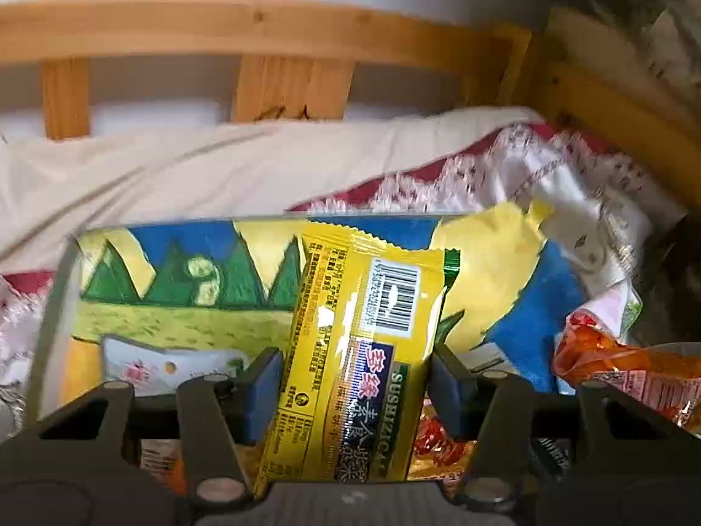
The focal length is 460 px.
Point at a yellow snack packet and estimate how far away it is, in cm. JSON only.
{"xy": [370, 298], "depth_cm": 14.9}
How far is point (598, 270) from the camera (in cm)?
30.0
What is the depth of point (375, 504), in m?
0.056
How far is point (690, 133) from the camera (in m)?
0.356
